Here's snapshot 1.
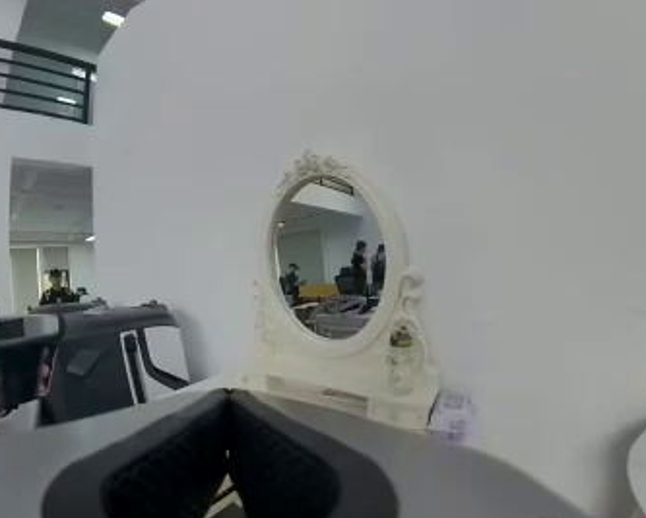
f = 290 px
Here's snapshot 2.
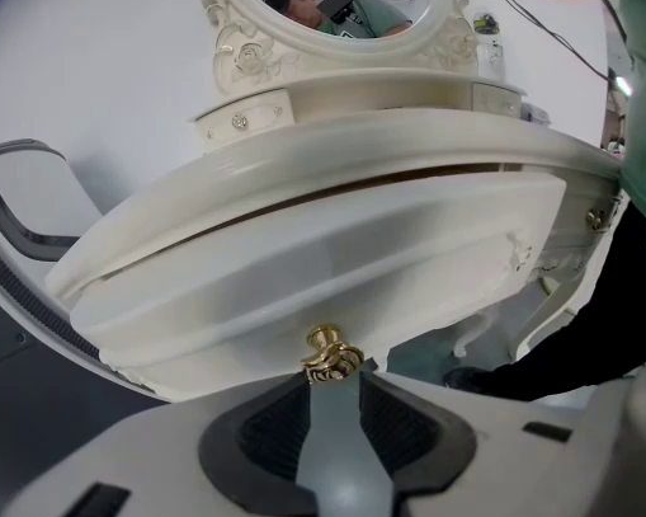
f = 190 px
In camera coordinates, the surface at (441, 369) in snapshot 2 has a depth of 56.8 centimeters.
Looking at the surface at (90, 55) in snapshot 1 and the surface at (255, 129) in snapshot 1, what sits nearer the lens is the surface at (255, 129) in snapshot 1.
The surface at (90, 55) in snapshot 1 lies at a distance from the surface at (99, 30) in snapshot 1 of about 49.5 centimeters.
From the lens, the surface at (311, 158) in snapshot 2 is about 8.3 centimeters away.
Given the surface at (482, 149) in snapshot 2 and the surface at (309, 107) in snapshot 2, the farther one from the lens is the surface at (309, 107) in snapshot 2.
